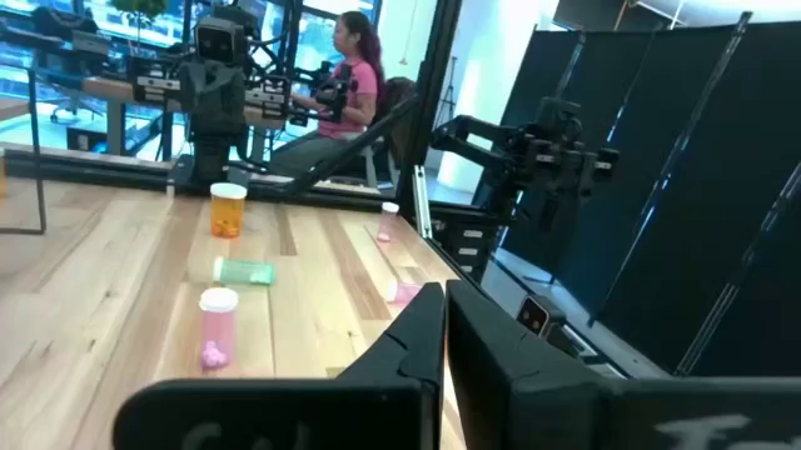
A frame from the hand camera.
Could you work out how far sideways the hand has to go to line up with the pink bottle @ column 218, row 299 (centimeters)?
The lateral offset of the pink bottle @ column 218, row 299 from the gripper fingertips is 15.6cm to the left.
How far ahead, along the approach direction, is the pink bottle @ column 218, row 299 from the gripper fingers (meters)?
Looking down the gripper's axis, the fingertips are behind the pink bottle @ column 218, row 299 by 0.180m.
